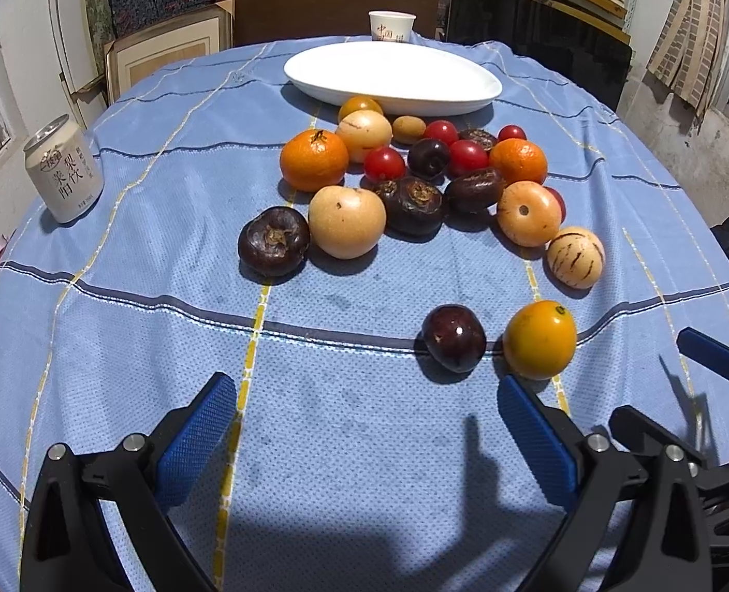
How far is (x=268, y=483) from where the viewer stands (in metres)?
0.113

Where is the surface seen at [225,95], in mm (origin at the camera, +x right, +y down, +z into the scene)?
(-175, -250, 313)

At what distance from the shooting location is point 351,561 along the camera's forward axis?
0.095 m

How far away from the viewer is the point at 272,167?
0.225 m

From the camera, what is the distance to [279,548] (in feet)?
0.315

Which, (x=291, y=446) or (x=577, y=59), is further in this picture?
(x=577, y=59)

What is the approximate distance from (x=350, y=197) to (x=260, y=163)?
0.121 meters

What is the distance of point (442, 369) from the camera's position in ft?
0.477

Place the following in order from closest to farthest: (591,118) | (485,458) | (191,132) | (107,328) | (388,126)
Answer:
(485,458)
(107,328)
(388,126)
(191,132)
(591,118)

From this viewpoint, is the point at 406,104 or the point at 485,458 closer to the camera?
the point at 485,458

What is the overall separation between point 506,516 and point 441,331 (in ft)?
0.300

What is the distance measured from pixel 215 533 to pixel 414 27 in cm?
147.1

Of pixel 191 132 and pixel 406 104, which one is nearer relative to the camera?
pixel 406 104

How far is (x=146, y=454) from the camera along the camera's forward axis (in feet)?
0.198

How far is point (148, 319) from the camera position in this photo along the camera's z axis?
15.0cm

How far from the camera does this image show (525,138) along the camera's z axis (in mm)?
234

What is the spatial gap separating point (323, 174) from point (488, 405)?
0.531ft

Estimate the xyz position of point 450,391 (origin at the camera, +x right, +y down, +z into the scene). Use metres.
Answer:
(0.040, 0.044, 0.140)

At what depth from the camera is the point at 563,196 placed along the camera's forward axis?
0.752 feet

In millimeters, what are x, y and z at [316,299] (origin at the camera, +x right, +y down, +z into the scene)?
(-25, 2, 163)

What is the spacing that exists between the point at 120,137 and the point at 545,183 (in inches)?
18.21

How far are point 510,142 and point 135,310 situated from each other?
0.271 meters

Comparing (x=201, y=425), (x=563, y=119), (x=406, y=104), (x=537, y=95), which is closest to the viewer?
(x=201, y=425)
